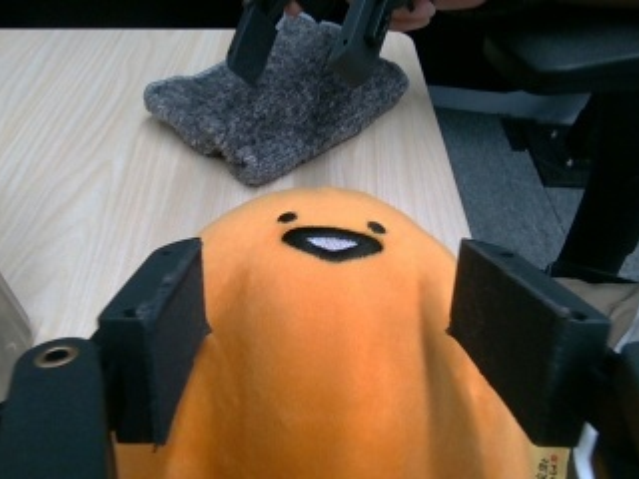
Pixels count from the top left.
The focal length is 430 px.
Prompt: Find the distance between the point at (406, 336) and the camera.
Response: 0.103m.

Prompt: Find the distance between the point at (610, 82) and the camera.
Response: 0.294m.

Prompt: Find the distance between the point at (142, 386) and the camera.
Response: 0.065m.

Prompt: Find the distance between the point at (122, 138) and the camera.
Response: 0.307m.

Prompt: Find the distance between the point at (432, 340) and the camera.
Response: 0.089m.

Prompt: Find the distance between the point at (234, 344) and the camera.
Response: 0.083m.

